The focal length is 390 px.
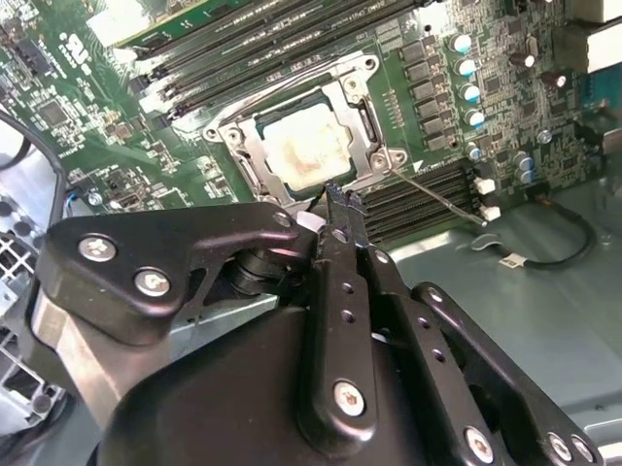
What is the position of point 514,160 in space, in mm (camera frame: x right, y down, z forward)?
(123, -42, 228)

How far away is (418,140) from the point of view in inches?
8.73

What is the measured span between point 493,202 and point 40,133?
26.3 cm

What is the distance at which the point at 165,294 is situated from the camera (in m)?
0.07

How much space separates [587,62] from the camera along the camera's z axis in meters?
0.17

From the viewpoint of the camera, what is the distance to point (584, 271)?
0.19 metres

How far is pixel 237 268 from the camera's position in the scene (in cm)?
10.7

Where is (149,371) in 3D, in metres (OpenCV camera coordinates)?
(-0.027, 0.024, 0.066)

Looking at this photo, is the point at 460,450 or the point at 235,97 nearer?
the point at 460,450

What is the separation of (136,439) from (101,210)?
0.23 meters

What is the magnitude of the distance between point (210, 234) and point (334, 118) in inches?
5.42

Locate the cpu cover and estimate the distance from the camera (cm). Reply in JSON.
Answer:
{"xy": [248, 160], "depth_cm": 22.0}

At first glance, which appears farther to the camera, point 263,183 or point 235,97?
point 263,183

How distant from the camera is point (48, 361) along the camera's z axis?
76 mm

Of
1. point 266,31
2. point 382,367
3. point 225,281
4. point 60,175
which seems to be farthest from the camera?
point 60,175

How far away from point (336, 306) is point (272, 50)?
0.15 meters

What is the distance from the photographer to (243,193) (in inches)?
9.37

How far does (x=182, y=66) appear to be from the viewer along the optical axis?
7.65 inches
